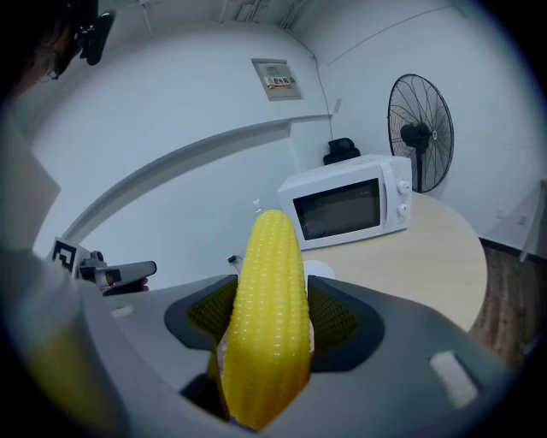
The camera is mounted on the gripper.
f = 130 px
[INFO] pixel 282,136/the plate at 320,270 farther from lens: pixel 282,136
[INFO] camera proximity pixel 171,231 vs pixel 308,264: pixel 308,264
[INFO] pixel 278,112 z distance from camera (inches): 40.4
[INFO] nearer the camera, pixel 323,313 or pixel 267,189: pixel 323,313
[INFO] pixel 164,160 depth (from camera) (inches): 32.1
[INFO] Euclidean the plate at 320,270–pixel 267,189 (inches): 41.0
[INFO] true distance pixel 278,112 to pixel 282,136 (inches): 10.3
